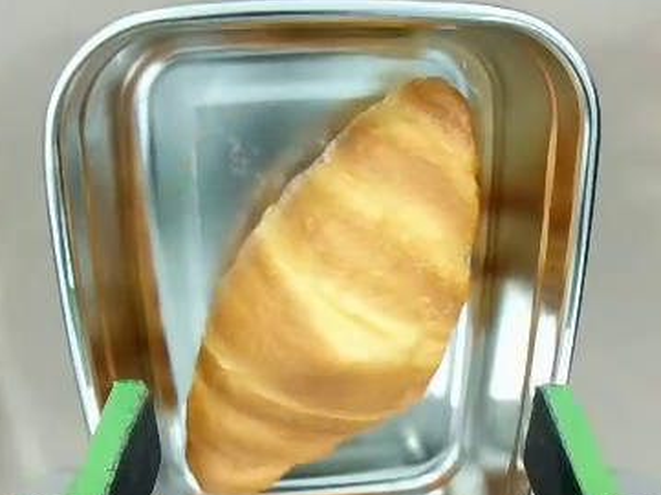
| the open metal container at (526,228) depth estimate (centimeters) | 18.6 |
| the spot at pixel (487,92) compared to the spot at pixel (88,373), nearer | spot at pixel (88,373) |
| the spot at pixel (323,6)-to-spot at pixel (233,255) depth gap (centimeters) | 7.2 |
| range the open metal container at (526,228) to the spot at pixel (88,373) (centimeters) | 12.6 |
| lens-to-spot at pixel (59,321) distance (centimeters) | 20.9 |
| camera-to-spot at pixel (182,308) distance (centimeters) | 21.0 |
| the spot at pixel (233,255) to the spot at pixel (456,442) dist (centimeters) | 10.6 |
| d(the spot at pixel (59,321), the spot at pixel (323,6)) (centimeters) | 13.9 |
